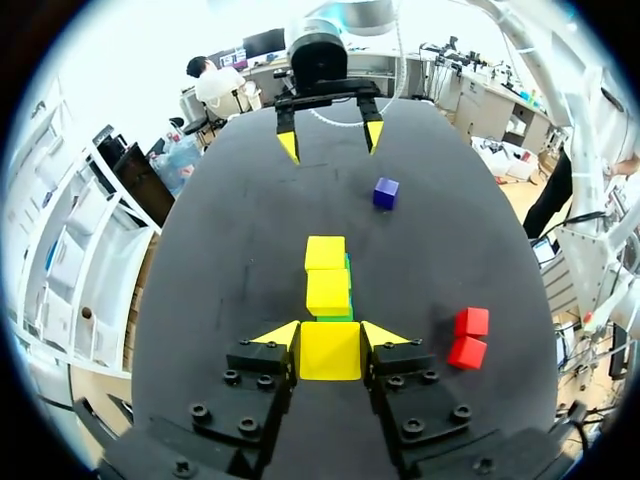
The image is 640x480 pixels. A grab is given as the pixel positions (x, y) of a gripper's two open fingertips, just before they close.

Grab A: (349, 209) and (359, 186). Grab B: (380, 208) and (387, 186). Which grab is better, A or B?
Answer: B

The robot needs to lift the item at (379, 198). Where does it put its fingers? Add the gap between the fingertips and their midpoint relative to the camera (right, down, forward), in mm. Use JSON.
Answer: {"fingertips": [[369, 192], [401, 202]], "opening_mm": 52, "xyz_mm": [84, -71, 304]}

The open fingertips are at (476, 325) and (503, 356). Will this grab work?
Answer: No

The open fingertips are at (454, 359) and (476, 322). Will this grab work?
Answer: No

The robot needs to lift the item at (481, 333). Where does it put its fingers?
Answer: [[460, 378], [466, 305]]

